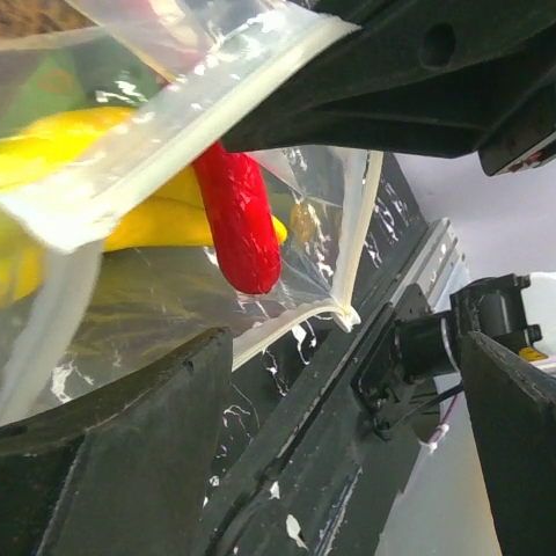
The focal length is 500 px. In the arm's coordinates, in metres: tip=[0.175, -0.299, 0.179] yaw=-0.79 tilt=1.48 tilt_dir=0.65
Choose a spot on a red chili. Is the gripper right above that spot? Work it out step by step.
Red chili: pixel (239, 219)
Where the gripper would land: (53, 425)
Gap right in the image: about 0.010 m
Gap up in the image: about 0.081 m
Image right, in the arm's axes = (cos(yaw), sin(yaw)) = (cos(-0.79), sin(-0.79)) = (0.704, -0.710)
Image up, in the arm's axes = (-sin(yaw), cos(yaw)) = (0.710, 0.704)
Move = gap right * image right + gap up * image up = 0.010 * (0.704, -0.710) + 0.081 * (0.710, 0.704) = (0.065, 0.050) m
Target = tip + move = (0.175, -0.299) + (0.065, 0.050) = (0.240, -0.249) m
Distance to move = sqrt(0.065^2 + 0.050^2) = 0.082 m
Lined up (within 0.02 m)? 0.082 >= 0.02, so no
